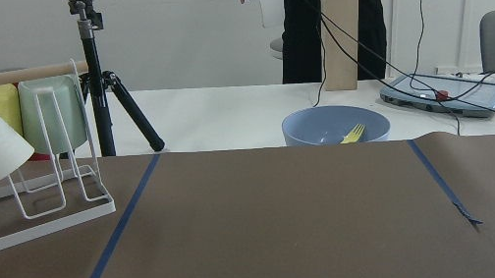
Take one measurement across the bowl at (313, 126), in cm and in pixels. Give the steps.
Physical size ~ 19.4 cm
Edges: (282, 127), (389, 123)
Size in pixels = sqrt((389 - 282)**2 + (127 - 123)**2) = 107 px
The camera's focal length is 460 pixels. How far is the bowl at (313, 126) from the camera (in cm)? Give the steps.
Distance = focal length * physical size / size in pixels = 460 * 19.4 / 107 = 83.4 cm
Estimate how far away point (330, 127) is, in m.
0.897
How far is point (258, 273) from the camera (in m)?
0.448
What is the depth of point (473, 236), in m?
0.498
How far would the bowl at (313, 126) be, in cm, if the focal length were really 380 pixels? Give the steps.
Distance = focal length * physical size / size in pixels = 380 * 19.4 / 107 = 68.9 cm
